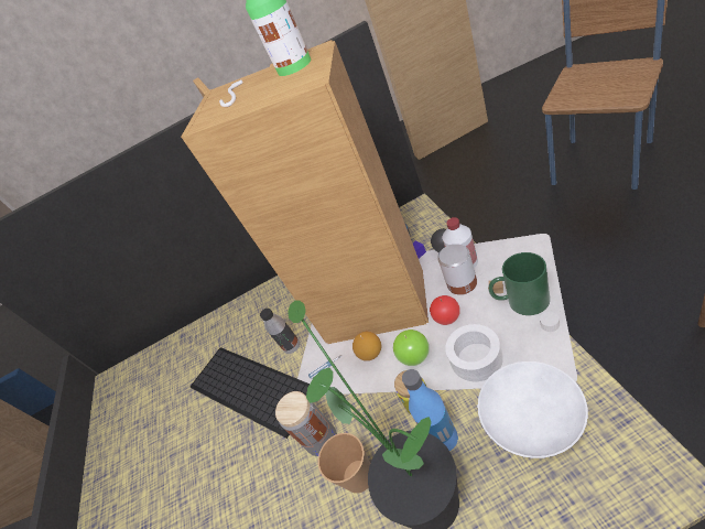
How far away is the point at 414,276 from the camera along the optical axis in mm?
1059

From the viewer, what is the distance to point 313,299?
104.3cm

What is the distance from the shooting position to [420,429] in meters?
0.532

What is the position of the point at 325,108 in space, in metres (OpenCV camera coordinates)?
(-0.042, -0.244, 0.719)

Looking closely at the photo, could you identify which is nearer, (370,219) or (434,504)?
(434,504)

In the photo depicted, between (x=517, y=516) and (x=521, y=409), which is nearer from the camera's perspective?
(x=517, y=516)

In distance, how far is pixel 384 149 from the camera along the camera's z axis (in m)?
1.364

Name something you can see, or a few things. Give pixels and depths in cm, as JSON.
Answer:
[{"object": "can", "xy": [457, 269], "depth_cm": 105.1}, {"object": "bottle", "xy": [430, 407], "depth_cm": 77.7}, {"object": "cap", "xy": [550, 321], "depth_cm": 96.1}, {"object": "jar", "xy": [304, 422], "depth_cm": 87.6}]

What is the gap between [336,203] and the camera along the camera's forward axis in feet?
2.787

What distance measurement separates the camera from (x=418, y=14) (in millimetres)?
2566

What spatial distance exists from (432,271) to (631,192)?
1.610 m

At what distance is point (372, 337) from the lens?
3.461ft

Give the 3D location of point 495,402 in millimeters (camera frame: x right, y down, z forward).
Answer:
(275, 267, 886)

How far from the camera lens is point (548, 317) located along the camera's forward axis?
0.968 m

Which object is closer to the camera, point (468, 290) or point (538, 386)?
point (538, 386)

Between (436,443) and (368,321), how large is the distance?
0.386 m

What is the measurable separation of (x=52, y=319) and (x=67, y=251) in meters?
0.235

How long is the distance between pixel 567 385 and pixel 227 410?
30.56 inches
